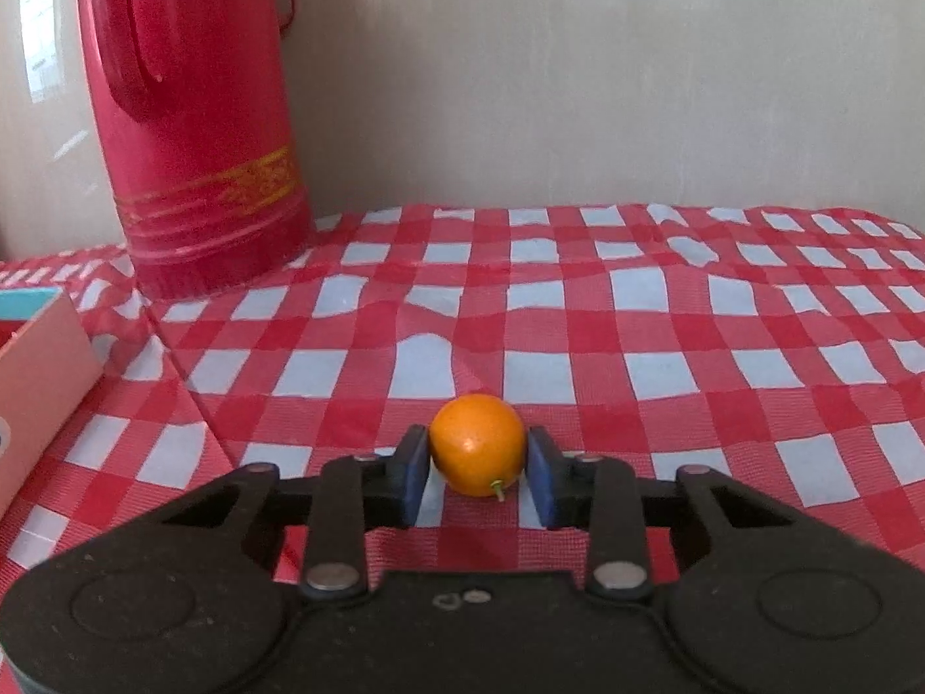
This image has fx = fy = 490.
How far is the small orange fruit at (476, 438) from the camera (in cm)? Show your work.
Actual span ≈ 2.9 cm
Edges: (470, 496), (482, 394)
Span in pixels = √((482 - 470)² + (496 - 394)²) = 103 px
Distance from the camera = focal length × actual span / span in pixels = 490 × 2.9 / 103 = 13.8 cm
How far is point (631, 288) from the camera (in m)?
0.26
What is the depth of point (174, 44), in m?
0.20
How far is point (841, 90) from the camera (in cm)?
31.5
